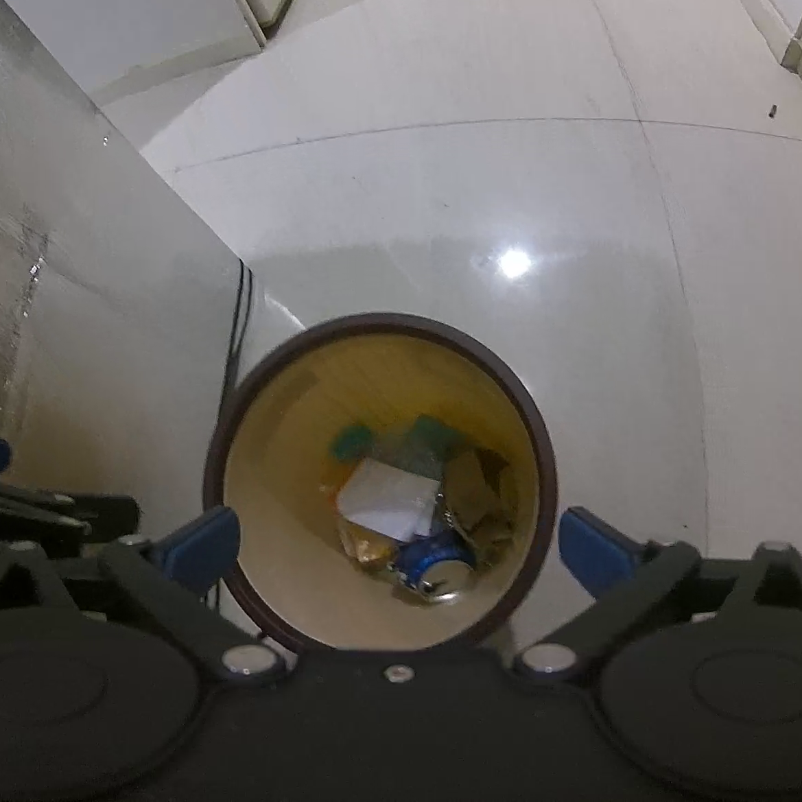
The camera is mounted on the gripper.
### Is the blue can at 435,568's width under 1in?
No

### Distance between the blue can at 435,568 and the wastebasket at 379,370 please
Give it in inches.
7.2in

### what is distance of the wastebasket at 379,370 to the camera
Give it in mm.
422mm

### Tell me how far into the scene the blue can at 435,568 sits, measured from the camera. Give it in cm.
43.8cm

